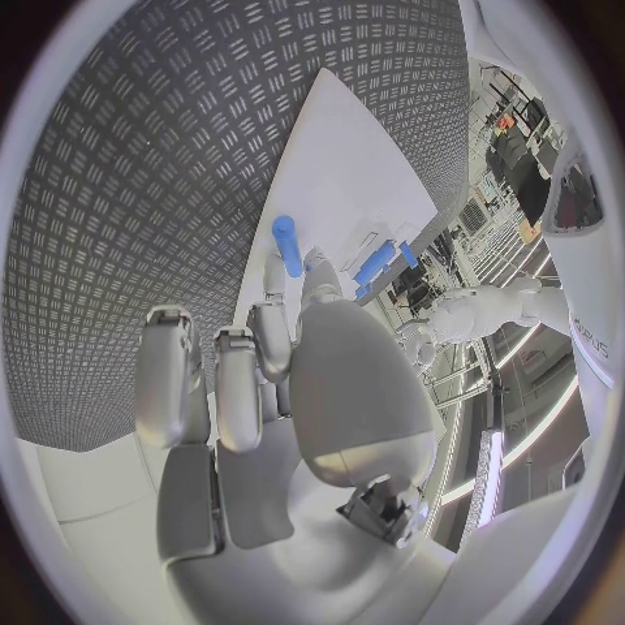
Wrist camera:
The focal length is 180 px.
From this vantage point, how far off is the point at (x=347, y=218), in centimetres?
14.6 centimeters.

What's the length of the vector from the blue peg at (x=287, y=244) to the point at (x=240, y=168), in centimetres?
5.1 centimeters.

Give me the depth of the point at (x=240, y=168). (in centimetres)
7.0 centimeters.

